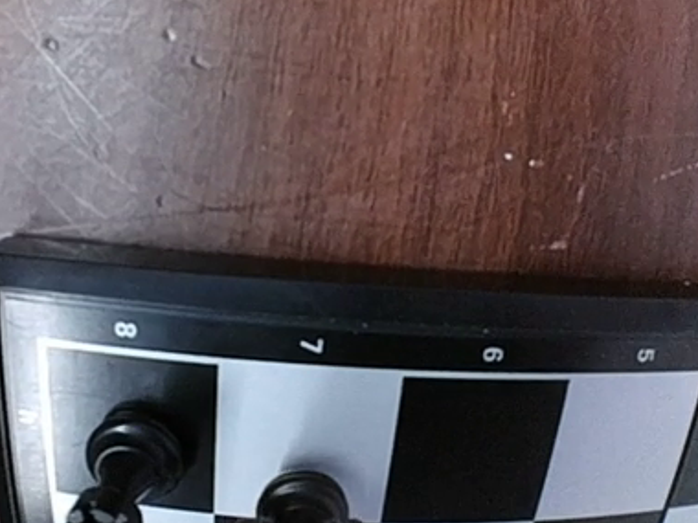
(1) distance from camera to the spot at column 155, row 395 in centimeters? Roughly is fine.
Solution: roughly 10 centimeters
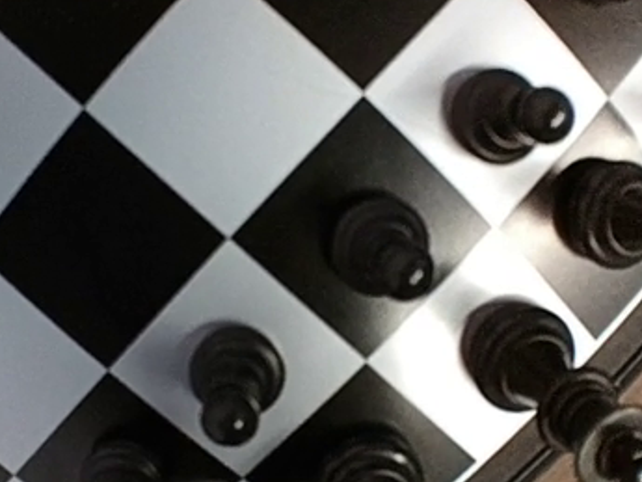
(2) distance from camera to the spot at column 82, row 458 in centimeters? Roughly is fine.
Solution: roughly 10 centimeters
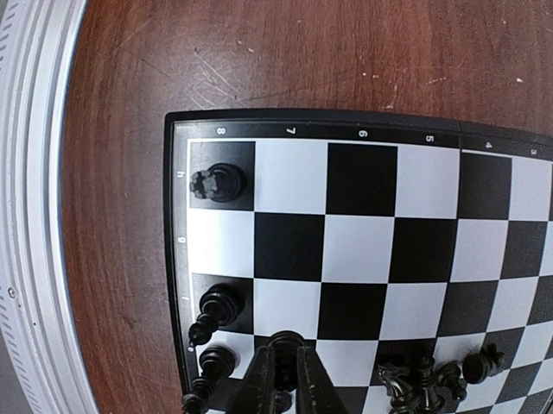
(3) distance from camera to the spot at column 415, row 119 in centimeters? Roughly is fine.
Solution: roughly 12 centimeters
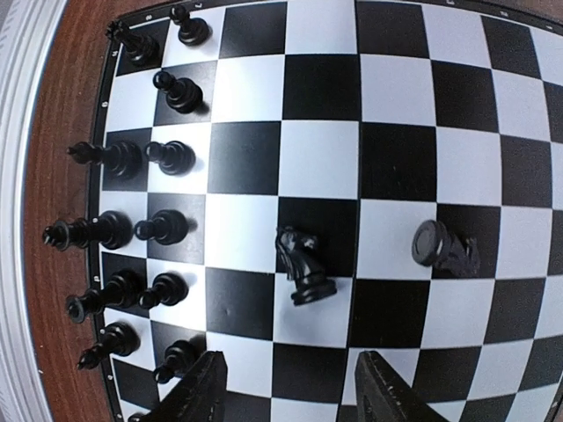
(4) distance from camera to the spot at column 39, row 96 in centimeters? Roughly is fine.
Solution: roughly 17 centimeters
